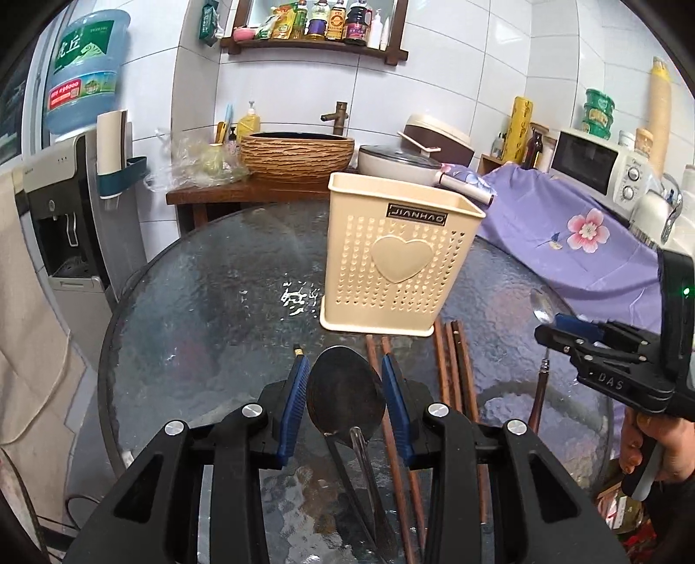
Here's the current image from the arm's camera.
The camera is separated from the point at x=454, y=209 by 20.8cm.
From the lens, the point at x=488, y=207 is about 72.1cm away.
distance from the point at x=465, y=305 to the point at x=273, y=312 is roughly 27.0cm
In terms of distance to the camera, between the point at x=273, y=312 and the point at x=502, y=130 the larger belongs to the point at x=502, y=130.
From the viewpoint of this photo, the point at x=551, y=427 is 20.6cm away.
